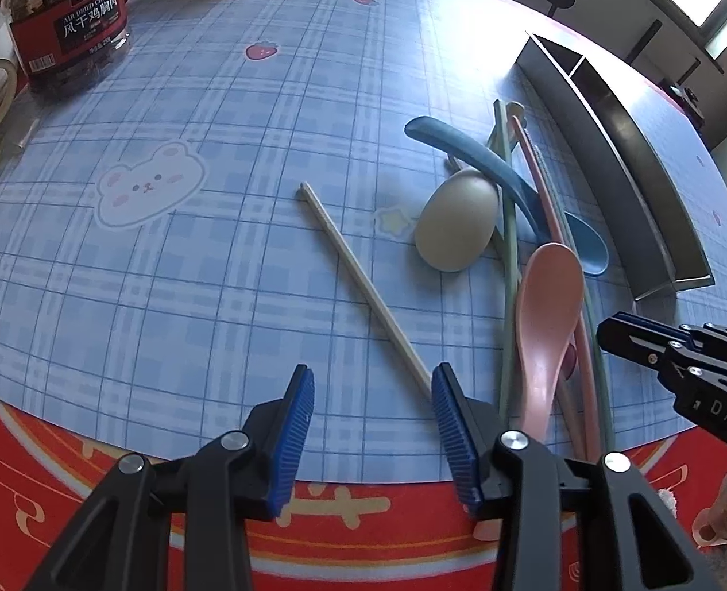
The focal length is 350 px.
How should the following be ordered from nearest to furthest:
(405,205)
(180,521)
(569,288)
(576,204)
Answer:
(180,521), (569,288), (405,205), (576,204)

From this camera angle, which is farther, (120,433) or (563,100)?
(563,100)

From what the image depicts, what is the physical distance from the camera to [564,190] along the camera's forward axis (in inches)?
8.86

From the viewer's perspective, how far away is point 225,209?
164mm

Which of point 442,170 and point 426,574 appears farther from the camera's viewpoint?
point 442,170

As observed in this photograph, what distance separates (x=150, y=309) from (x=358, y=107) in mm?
173

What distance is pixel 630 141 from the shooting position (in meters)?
0.249

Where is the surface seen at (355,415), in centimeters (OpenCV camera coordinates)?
(-0.4, 5.1, 14.4)

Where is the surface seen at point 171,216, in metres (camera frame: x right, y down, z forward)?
(-0.097, -0.040, 0.157)

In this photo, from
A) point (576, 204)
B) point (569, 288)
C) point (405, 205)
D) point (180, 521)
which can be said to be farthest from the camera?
point (576, 204)

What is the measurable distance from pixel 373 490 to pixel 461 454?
7.6 centimetres

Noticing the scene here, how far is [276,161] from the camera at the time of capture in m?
0.180

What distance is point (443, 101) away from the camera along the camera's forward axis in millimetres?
229

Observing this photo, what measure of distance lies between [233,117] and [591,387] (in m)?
0.255

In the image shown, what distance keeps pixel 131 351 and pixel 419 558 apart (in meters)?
0.157

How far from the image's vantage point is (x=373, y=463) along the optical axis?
0.452 feet

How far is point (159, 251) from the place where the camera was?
0.491 feet

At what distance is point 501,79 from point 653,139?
10.90 inches

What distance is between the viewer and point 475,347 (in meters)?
0.166

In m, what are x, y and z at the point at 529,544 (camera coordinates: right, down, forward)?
(0.027, 0.042, 0.043)

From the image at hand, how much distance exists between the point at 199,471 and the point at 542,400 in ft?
0.457

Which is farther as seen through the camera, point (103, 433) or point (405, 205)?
point (405, 205)

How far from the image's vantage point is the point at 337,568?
118mm
